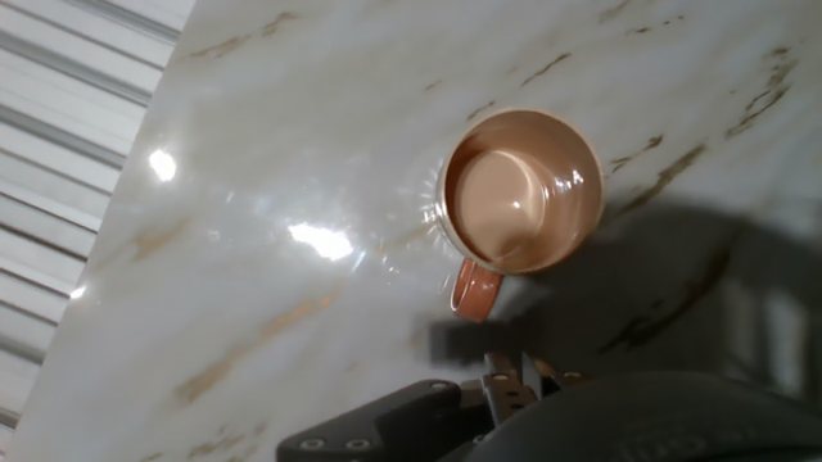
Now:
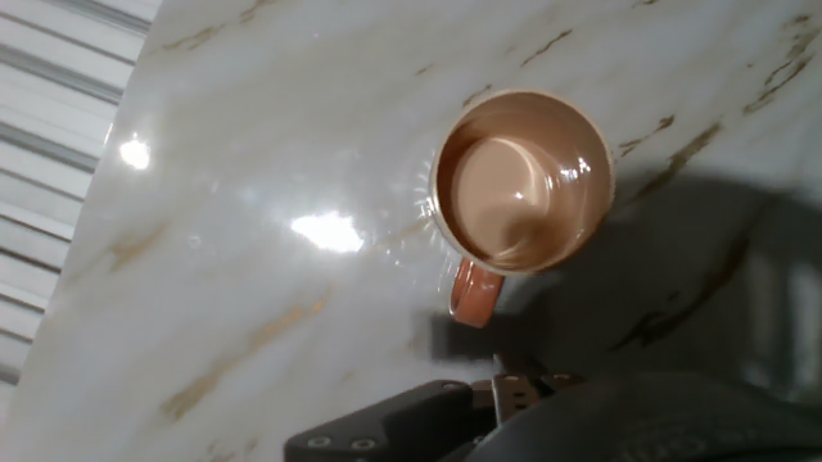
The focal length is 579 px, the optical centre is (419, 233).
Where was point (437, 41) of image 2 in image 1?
[445, 59]
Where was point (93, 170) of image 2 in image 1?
[120, 167]
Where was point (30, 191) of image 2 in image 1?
[59, 185]
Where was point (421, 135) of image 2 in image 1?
[428, 145]
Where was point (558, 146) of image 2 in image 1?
[554, 161]
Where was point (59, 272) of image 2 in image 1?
[85, 261]
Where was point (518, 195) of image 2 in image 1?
[515, 204]
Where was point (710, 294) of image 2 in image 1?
[691, 303]
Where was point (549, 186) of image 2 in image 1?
[545, 196]
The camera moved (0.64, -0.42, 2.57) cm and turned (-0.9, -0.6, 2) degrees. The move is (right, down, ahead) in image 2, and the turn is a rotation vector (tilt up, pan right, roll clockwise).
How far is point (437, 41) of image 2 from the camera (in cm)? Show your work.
Match in image 1: (445, 59)
Lens distortion: small
Corrected for the turn = (445, 59) rotated by (0.9, 0.6, -2) degrees = (445, 48)
Disparity in x = 445 - 437 = 8 px, too small to triangulate
Depth by eye ~ 35.9 cm
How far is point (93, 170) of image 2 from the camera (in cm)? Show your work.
Match in image 1: (120, 167)
Lens distortion: small
Corrected for the turn = (120, 167) rotated by (0.9, 0.6, -2) degrees = (125, 168)
Disparity in x = 125 - 93 = 32 px
Pixels from centre = 125 - 419 = -294 px
Depth = (focal length * move right - pixels from centre * move ahead) / disparity = (579 * 0.64 - (-294) * 2.57) / 32 = (370.56 - (-755.58)) / 32 = 1126.14 / 32 = 35.2 cm
